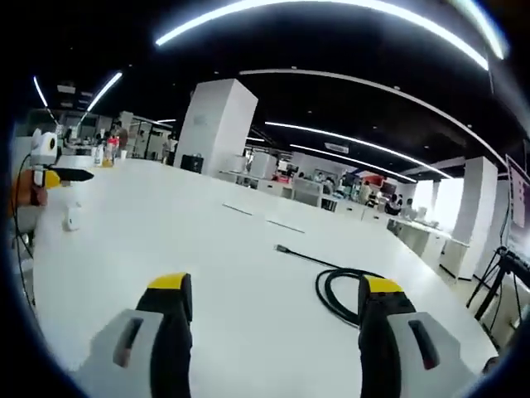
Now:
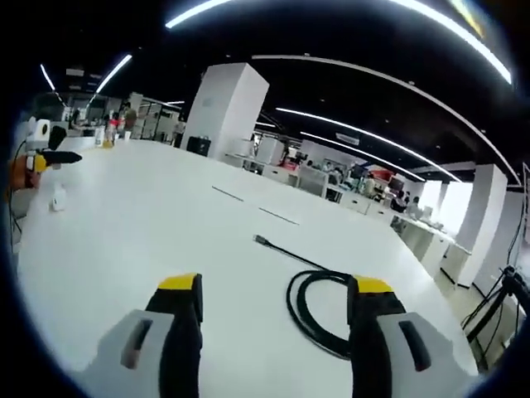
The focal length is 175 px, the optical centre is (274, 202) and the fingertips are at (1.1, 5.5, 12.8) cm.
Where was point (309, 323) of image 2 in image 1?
[340, 308]
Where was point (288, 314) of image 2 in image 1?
[322, 304]
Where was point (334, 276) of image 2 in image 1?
[348, 273]
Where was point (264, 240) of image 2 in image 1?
[285, 248]
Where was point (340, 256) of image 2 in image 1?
[349, 257]
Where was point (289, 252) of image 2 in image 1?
[308, 257]
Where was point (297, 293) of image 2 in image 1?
[324, 287]
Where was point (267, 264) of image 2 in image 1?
[288, 268]
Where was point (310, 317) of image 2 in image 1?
[340, 304]
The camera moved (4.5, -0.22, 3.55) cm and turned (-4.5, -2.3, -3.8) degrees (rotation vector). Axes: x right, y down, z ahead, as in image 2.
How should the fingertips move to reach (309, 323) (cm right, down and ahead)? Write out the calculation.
In image 1: (340, 308)
Lens distortion: too large to triangulate
Depth ≈ 14.8 cm
Right of the camera ≈ 3.6 cm
Down from the camera ≈ 12.7 cm
Offset = (right, down, depth) − fingertips = (3.6, 12.7, 14.8) − (1.1, 5.5, 12.8) = (2.5, 7.2, 2.0) cm
Between the fingers? no
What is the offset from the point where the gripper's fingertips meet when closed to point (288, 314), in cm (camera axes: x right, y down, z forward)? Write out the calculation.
In image 1: (322, 304)
Lens distortion: too large to triangulate
Depth ≈ 16.2 cm
Right of the camera ≈ 1.5 cm
Down from the camera ≈ 12.3 cm
Offset = (right, down, depth) − fingertips = (1.5, 12.3, 16.2) − (1.1, 5.5, 12.8) = (0.4, 6.8, 3.4) cm
Between the fingers? no
